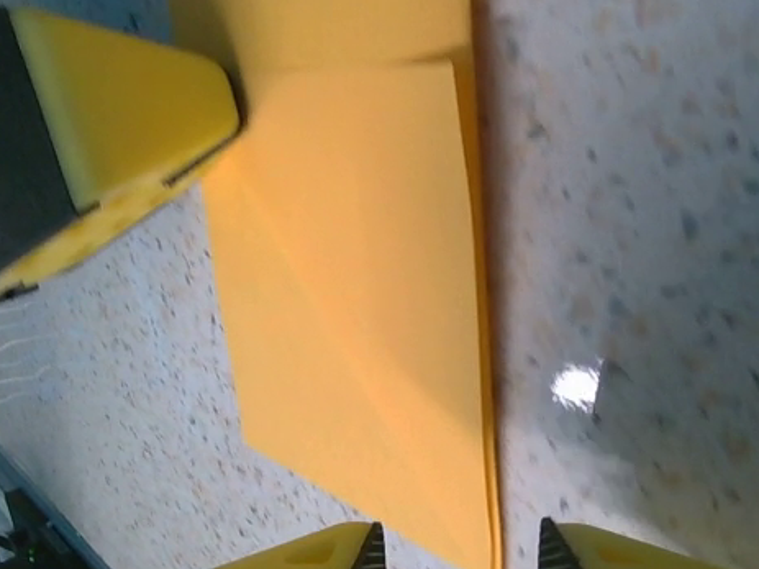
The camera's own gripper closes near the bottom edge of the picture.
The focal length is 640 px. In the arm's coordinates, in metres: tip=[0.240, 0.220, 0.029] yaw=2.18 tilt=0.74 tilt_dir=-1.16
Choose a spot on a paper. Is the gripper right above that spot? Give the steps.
Paper: at (343, 200)
Where the gripper would land: (552, 485)
Error right in the picture ≈ -0.049 m
Error up in the picture ≈ 0.044 m
Picture right, in the arm's axes = (cos(yaw), sin(yaw)) = (cos(2.18), sin(2.18)) = (-0.572, 0.820)
Picture up, in the arm's axes = (-sin(yaw), cos(yaw)) = (-0.820, -0.572)
Move = error right × picture right + error up × picture up = -0.049 × (-0.572, 0.820) + 0.044 × (-0.820, -0.572) = (-0.008, -0.065) m
Target = tip + move = (0.240, 0.220) + (-0.008, -0.065) = (0.232, 0.155) m
Length of the move = √((-0.008)² + (-0.065)²) = 0.065 m
Lined up (within 0.02 m)? 0.065 ≥ 0.02, so no
